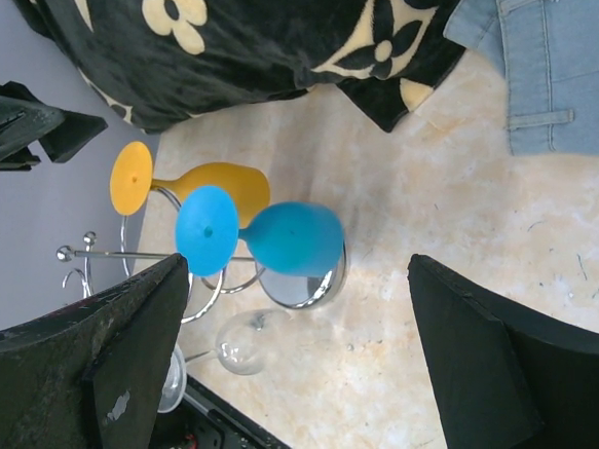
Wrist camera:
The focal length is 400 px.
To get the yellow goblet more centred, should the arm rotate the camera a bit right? No
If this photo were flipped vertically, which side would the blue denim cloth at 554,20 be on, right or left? Right
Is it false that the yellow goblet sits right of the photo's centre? Yes
